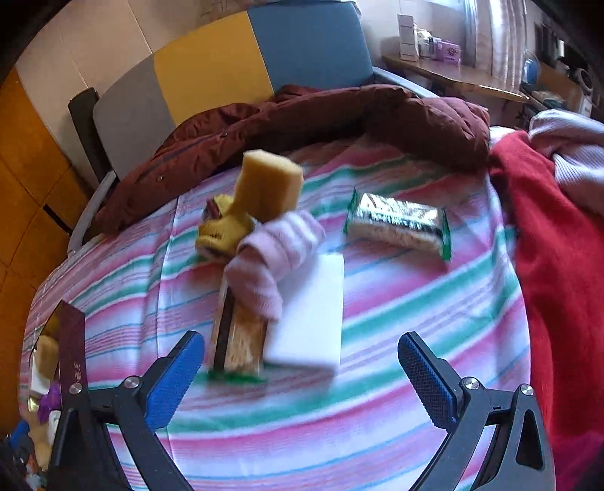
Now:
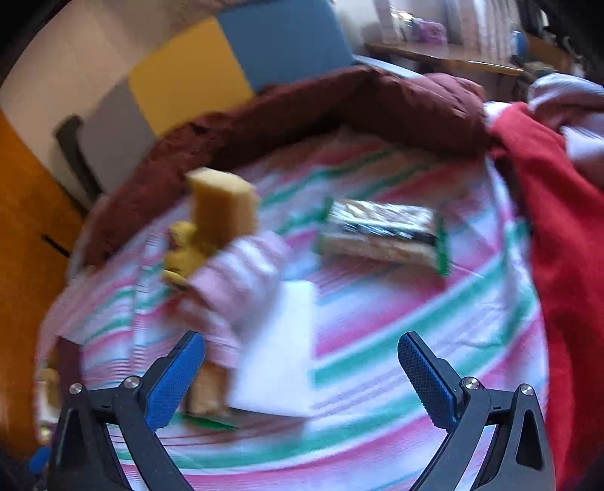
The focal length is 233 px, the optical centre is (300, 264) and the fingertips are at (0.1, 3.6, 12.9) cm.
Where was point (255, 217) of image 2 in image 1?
[298, 197]
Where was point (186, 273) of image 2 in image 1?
[226, 240]
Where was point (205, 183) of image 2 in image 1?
[258, 161]
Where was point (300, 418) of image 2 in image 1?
[329, 371]
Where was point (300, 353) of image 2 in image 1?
[334, 310]
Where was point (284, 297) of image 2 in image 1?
[320, 266]
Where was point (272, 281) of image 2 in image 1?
[312, 251]
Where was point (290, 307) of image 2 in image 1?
[324, 275]
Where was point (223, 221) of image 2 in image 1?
[273, 196]
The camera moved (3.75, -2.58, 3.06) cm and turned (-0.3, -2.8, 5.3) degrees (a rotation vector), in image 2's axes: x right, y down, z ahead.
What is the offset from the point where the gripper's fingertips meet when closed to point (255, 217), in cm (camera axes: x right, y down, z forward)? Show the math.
Match in image 1: (298, 197)
Lens distortion: small
Corrected for the turn = (298, 197) rotated by (0.3, 2.8, -5.3) degrees = (303, 196)
Parallax in x = 303 - 255 = 48 px
Pixels from centre = 303 - 300 = 3 px
Depth = (focal length · move right - pixels from centre · move ahead) / parallax = (233 · 3.75 - 3 · 3.06) / 48 = (873.75 - 9.18) / 48 = 864.57 / 48 = 18.0 cm
Right of the camera ≈ -3.7 cm
Down from the camera ≈ -3.8 cm
From the fingertips = (right, down, depth) - fingertips = (-3.7, -3.8, 18.0) - (0.1, 3.6, 12.9) = (-3.8, -7.4, 5.1) cm
Would the fingertips close on that exact spot? no
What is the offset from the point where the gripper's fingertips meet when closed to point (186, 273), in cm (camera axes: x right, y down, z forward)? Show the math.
Match in image 1: (226, 240)
Lens distortion: too large to triangulate
Depth ≈ 18.7 cm
Right of the camera ≈ -10.0 cm
Down from the camera ≈ 0.8 cm
From the fingertips = (right, down, depth) - fingertips = (-10.0, 0.8, 18.7) - (0.1, 3.6, 12.9) = (-10.1, -2.8, 5.8) cm
Would the fingertips close on that exact spot? no
